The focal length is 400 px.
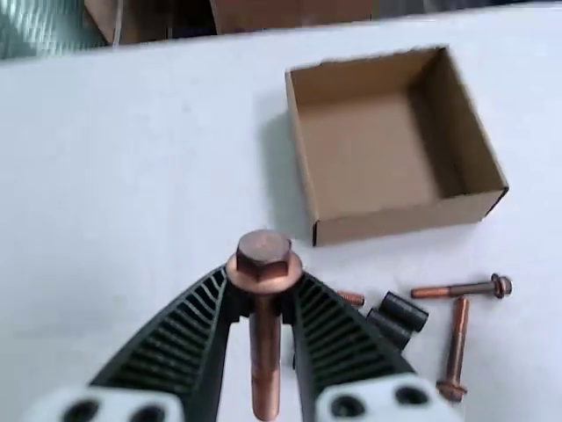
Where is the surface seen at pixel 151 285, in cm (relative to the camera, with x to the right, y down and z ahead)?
(-10.8, 6.2, 33.2)

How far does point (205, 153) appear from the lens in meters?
0.383

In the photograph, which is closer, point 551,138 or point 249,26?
point 551,138

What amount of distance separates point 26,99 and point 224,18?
841 millimetres

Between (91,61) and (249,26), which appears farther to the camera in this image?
(249,26)

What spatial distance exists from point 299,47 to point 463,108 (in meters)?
0.185

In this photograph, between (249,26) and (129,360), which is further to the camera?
(249,26)

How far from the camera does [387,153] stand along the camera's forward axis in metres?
0.373

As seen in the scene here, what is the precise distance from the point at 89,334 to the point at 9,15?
2.403 feet

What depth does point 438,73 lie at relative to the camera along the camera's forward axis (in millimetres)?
376

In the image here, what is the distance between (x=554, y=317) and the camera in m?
0.305

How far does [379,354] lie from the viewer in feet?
0.285

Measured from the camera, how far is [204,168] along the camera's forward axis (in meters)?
0.376

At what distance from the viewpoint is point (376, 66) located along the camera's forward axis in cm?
36.2

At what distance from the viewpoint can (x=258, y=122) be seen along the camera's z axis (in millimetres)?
394

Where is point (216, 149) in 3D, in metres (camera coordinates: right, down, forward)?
(-0.063, -0.059, 0.384)

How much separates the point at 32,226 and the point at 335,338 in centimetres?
35.7
